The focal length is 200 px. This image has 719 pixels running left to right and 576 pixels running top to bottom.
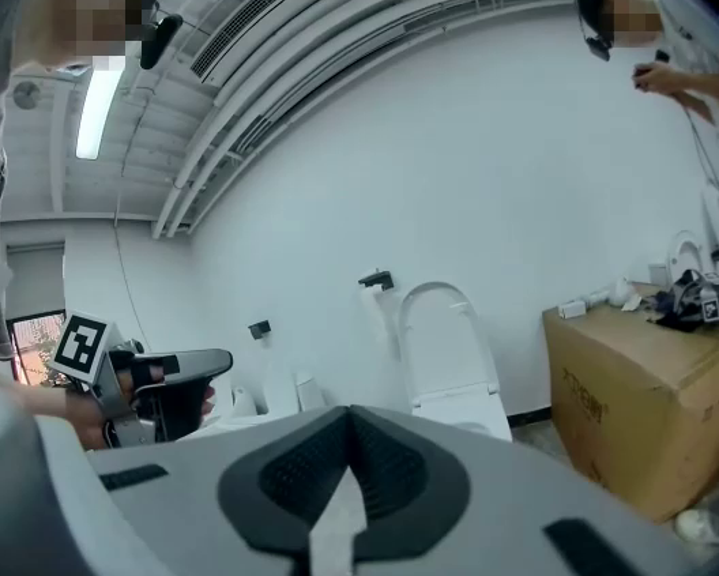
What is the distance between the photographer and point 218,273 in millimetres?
1998

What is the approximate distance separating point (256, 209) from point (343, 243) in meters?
0.979

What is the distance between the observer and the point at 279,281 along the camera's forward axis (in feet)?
5.183

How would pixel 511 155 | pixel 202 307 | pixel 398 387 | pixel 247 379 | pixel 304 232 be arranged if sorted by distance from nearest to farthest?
pixel 511 155
pixel 398 387
pixel 304 232
pixel 247 379
pixel 202 307

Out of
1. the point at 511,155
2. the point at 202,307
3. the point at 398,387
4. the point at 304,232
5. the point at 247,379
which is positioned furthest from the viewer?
the point at 202,307

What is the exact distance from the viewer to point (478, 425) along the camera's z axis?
597 mm

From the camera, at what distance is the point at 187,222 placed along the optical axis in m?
2.148

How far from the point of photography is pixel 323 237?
4.526ft

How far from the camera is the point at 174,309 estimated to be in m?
1.889

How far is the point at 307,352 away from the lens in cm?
150.5

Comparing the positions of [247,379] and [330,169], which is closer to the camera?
[330,169]

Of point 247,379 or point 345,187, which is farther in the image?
point 247,379

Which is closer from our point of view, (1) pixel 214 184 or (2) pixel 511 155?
(2) pixel 511 155

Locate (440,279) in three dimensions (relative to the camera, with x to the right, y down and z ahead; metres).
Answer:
(0.437, -0.048, 1.076)

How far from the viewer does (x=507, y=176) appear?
0.889 m

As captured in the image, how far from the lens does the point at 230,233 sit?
1857mm

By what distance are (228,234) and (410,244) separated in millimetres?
1823

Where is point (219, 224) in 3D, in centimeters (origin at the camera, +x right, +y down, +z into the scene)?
(-151.6, -73.1, 194.4)

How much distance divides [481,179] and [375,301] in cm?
87.7

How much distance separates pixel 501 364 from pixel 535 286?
441 millimetres

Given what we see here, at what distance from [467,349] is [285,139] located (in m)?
1.983

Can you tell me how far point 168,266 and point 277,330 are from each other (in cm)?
181.4

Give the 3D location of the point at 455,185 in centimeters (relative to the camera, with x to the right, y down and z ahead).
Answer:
(51.7, -55.4, 101.1)
